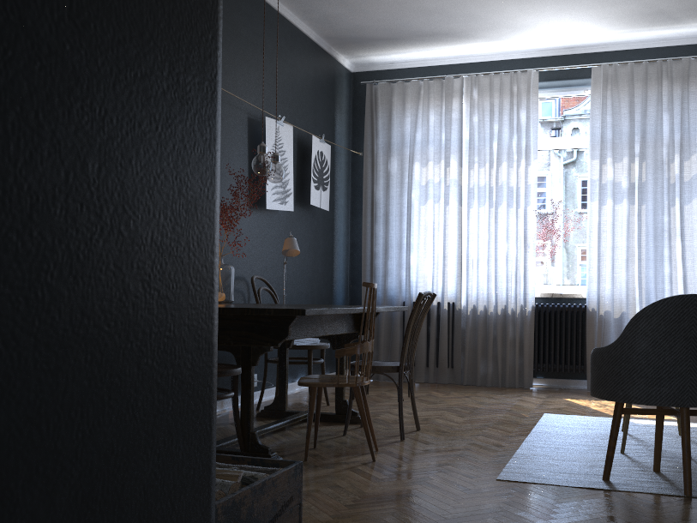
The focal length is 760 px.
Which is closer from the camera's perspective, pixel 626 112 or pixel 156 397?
pixel 156 397

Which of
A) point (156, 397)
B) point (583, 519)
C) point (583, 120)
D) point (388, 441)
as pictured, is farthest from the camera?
point (583, 120)

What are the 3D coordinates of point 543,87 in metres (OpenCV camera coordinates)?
(1.79, -1.59, 6.98)

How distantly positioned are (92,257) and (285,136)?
4751 millimetres

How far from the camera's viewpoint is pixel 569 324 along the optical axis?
21.2 ft

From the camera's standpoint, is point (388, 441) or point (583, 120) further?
point (583, 120)

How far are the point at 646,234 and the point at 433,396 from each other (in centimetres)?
224

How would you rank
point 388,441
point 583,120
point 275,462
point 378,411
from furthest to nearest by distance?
point 583,120
point 378,411
point 388,441
point 275,462

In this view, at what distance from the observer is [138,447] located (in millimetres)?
1262

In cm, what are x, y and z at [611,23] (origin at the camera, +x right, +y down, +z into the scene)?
(211, -191, 611)

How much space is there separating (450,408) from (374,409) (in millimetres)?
546

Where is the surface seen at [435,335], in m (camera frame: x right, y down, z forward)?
(0.79, 0.67, 6.86)

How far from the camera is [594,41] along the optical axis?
6.54 metres

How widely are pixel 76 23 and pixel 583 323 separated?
602cm

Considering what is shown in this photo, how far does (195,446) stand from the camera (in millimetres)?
1426

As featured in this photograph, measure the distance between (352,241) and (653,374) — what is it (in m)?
4.55

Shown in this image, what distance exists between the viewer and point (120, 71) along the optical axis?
1.23 m

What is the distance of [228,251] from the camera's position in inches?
204

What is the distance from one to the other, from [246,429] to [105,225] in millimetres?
2493

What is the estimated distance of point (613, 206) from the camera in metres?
6.33

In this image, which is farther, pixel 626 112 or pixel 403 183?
pixel 403 183

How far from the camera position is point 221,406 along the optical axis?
16.5 feet

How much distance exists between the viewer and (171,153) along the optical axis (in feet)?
4.47
